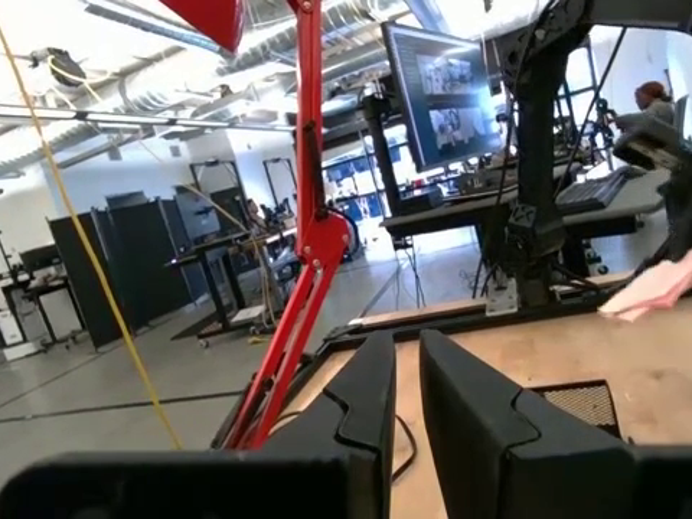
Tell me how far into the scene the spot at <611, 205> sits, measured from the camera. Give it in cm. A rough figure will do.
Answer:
Approx. 109 centimetres
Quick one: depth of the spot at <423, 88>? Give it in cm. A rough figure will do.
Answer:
Approx. 133 centimetres
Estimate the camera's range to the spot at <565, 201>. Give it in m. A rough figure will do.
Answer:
Approx. 1.24 metres
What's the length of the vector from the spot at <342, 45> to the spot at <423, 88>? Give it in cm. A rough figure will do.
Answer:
Approx. 409 centimetres
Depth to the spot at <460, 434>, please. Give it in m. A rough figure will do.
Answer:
Approx. 0.07 metres
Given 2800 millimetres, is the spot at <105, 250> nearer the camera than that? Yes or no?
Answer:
No
